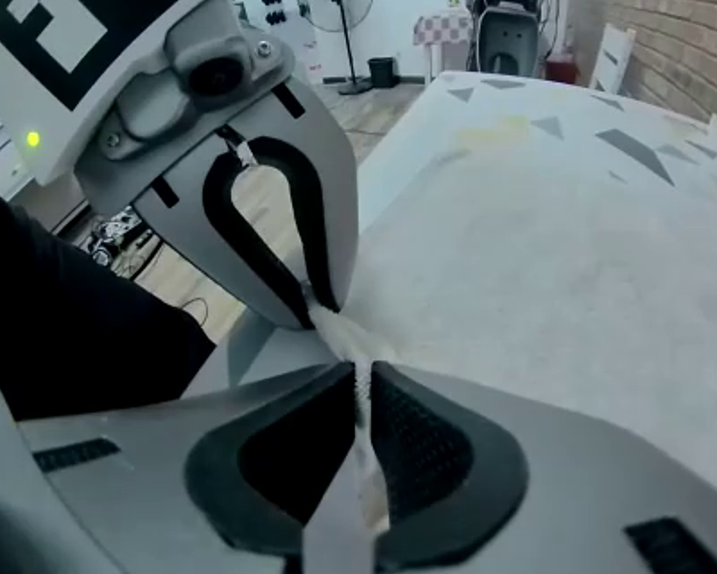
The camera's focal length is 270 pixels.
### Tell me the distance between the camera and the surface at (201, 67). A rough figure will do.
6cm.

### Distance, the surface at (346, 153) to the surface at (404, 112)? A rough figure will do.
229cm.

### How much distance separates the camera from the surface at (339, 92)? A rough figure will do.
236cm.

### Where along the depth axis is the surface at (346, 153), counting from the camera? A rough figure will do.
11cm.

